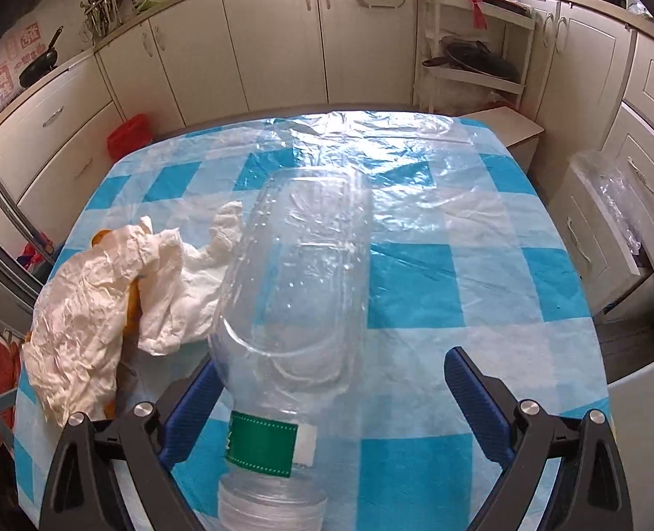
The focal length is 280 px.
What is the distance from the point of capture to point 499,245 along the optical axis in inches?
6.25

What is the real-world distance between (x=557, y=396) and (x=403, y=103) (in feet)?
4.007

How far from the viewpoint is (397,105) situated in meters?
1.027

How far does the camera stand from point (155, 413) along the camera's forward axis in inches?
2.41

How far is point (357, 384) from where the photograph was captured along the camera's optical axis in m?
0.124

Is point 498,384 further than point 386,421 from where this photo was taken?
No

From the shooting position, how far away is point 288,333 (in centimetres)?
9.6

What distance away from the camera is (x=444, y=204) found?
18.4 centimetres

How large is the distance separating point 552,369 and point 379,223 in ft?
0.476

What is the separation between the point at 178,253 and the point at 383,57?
3.680 ft

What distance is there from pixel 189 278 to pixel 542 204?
0.277 meters

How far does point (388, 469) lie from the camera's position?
0.098 meters

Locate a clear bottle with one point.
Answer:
[295,289]

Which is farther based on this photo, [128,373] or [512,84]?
[512,84]

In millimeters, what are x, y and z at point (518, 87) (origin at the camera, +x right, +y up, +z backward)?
(668, 644, -638)

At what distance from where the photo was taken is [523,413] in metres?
0.057

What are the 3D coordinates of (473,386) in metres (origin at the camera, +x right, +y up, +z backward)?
(0.052, -0.043, -0.080)

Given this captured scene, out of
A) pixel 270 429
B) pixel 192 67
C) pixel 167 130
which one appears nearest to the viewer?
pixel 270 429
